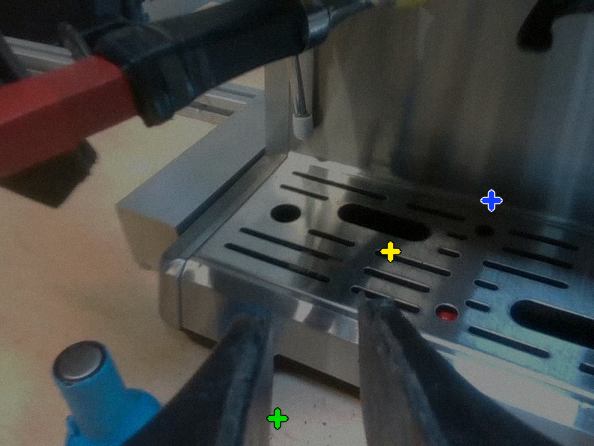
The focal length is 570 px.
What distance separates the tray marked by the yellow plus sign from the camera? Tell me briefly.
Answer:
30.9 cm from the camera.
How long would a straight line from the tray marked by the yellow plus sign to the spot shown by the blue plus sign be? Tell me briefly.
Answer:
Straight line: 7.6 cm.
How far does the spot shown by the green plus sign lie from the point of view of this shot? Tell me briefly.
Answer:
I'd say 29.9 cm.
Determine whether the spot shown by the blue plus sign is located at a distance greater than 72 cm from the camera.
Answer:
No
